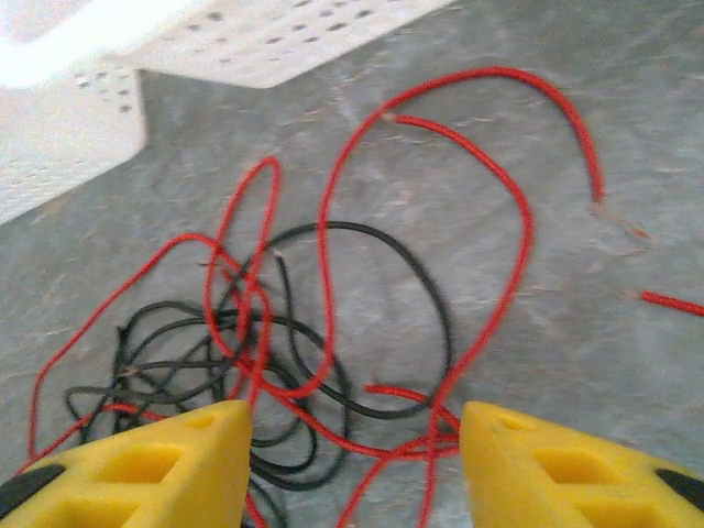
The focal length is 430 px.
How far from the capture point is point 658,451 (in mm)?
138

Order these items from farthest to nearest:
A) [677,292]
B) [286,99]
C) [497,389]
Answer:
[286,99] → [497,389] → [677,292]

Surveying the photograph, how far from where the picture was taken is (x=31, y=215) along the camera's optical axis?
297mm

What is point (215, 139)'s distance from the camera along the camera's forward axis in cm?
22.7

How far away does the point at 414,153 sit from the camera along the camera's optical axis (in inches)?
7.06

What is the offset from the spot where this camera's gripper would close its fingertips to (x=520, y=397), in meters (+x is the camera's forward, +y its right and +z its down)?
(0.064, 0.060, 0.015)

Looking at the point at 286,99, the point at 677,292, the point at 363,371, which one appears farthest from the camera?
the point at 286,99

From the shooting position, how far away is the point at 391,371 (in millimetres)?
179

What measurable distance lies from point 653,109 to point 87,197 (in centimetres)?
30.0

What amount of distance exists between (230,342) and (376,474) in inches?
3.70

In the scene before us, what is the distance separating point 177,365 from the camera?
219 millimetres

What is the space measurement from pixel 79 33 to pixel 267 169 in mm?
108

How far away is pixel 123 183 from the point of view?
25.7 cm

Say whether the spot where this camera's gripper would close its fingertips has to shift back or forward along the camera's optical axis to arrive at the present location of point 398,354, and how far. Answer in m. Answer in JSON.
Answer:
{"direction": "forward", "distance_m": 0.085}

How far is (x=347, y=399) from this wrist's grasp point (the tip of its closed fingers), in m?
0.093

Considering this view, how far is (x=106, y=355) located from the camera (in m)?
0.256

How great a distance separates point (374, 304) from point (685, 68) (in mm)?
137

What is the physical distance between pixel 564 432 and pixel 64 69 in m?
0.145

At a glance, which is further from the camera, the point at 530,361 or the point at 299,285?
the point at 299,285

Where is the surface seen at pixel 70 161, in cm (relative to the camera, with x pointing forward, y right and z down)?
(21.5, -14.4, -5.0)

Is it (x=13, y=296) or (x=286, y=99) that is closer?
(x=286, y=99)

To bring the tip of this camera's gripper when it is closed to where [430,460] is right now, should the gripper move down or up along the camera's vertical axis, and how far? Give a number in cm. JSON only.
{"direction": "down", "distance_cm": 4.1}

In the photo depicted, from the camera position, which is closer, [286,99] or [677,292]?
[677,292]

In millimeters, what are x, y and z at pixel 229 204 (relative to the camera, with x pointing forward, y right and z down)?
(220, -65, -29)

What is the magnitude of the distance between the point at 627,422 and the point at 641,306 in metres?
0.039

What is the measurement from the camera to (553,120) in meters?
0.157

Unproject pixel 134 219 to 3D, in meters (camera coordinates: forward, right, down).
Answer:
(0.251, -0.130, -0.024)
